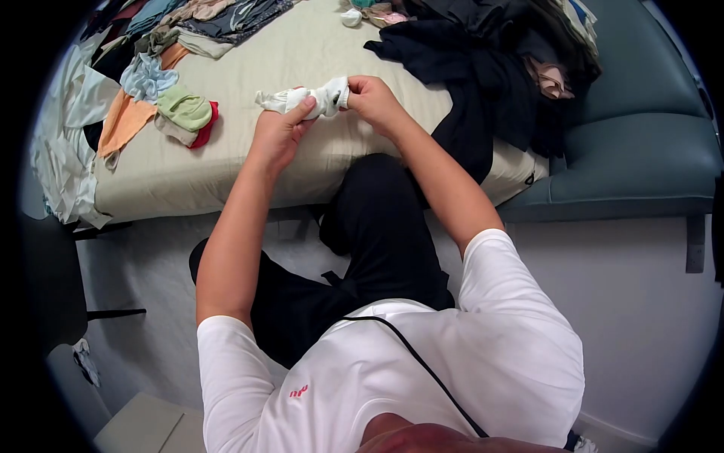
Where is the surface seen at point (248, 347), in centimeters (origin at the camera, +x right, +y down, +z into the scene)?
(-17.0, 15.7, 24.2)

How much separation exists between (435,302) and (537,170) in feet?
1.603

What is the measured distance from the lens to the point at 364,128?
16.78 inches

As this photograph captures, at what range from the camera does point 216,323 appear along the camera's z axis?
0.768 feet

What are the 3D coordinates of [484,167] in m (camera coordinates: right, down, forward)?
(0.260, -0.147, 0.511)

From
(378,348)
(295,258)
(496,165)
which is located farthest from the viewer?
(295,258)

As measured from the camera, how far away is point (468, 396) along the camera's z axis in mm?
158

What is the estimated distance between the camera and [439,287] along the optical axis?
0.498 m

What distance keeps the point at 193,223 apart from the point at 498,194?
3.608 feet

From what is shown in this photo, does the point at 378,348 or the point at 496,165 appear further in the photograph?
the point at 496,165

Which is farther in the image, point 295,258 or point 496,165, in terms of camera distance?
point 295,258

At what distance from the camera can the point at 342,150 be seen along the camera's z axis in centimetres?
42.5

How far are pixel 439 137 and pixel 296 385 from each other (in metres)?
0.510

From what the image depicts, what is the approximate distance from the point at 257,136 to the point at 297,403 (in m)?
0.364

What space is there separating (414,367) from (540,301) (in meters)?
0.161

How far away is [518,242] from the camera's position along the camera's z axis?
3.069 ft

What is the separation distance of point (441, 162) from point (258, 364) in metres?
0.394

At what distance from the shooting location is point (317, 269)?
34.35 inches

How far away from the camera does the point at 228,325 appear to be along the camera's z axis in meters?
0.244

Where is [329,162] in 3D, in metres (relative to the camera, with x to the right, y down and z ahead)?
(-0.094, -0.129, 0.436)

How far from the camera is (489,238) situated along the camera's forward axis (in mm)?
328

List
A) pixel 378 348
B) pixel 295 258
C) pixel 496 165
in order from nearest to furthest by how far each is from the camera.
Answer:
pixel 378 348, pixel 496 165, pixel 295 258
